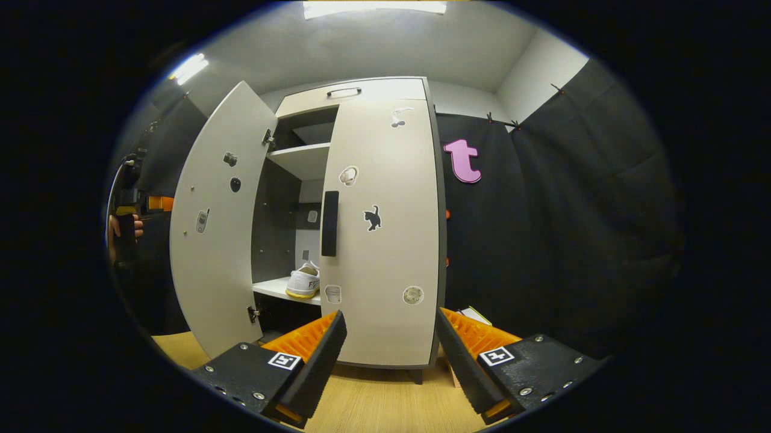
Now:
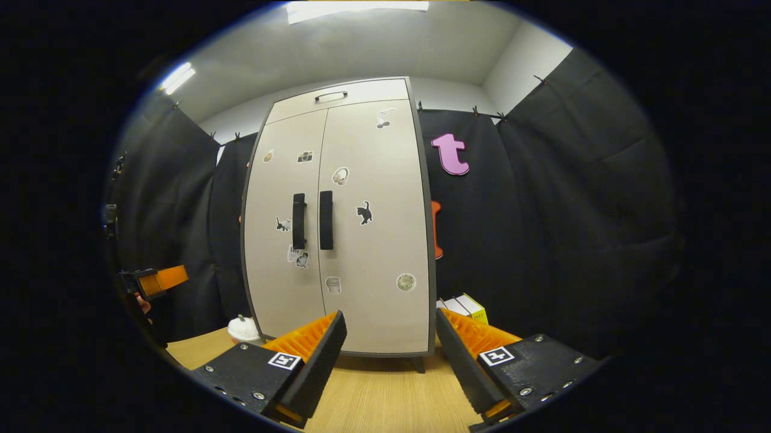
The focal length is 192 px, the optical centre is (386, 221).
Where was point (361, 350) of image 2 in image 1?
[359, 362]
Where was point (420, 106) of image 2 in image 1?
[434, 109]
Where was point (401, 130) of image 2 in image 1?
[416, 131]
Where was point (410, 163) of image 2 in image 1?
[424, 166]
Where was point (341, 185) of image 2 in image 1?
[348, 186]
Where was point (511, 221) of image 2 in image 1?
[520, 232]
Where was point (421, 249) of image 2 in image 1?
[431, 258]
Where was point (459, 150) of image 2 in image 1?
[471, 157]
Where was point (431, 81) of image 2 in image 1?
[443, 85]
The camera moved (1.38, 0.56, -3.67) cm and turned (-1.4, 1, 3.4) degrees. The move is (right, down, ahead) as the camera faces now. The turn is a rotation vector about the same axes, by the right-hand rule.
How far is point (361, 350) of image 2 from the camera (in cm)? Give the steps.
Match in image 1: (359, 362)
Lens distortion: too large to triangulate
Estimated depth ≈ 40.6 cm
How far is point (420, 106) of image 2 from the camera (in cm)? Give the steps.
Match in image 1: (434, 109)
Lens distortion: too large to triangulate
Estimated depth ≈ 101.8 cm
